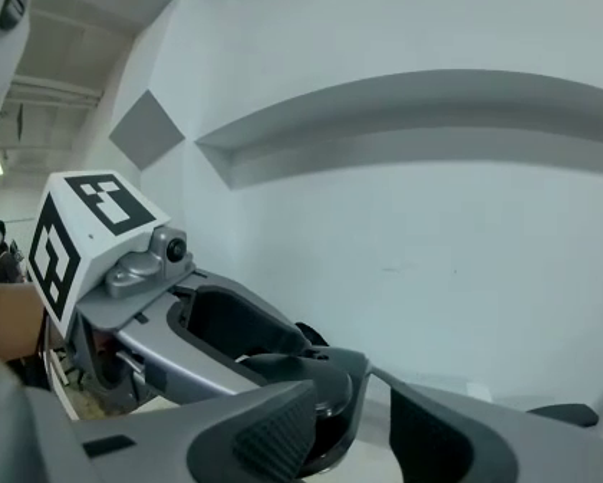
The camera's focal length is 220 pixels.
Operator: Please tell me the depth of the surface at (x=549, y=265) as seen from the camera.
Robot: 318 mm
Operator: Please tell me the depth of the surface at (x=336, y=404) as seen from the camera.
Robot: 114 mm
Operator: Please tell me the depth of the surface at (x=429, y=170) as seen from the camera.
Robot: 481 mm
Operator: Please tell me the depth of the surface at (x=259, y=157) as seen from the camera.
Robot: 756 mm
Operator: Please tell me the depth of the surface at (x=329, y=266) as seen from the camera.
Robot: 638 mm
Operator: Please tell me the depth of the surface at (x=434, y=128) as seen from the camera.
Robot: 468 mm
